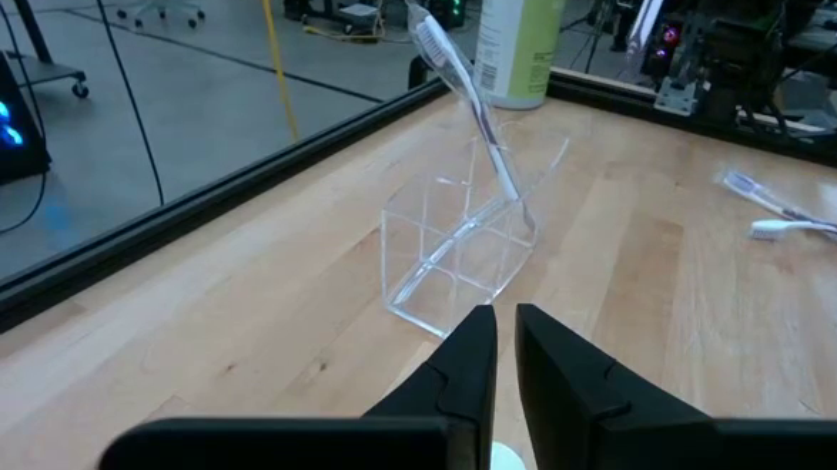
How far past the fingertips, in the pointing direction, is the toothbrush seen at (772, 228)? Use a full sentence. The approach-axis offset between the TCP and the toothbrush seen at (772, 228) is 0.318 meters.
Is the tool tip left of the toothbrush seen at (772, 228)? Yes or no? yes
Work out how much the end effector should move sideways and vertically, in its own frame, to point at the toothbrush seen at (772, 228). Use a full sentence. To center the toothbrush seen at (772, 228) on the tool axis, the gripper moves 0.286 meters right and 0.084 meters down.
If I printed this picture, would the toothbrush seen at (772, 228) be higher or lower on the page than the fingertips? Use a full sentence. The toothbrush seen at (772, 228) is higher in the picture.
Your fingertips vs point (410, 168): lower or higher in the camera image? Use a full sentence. The fingertips are lower in the camera image.
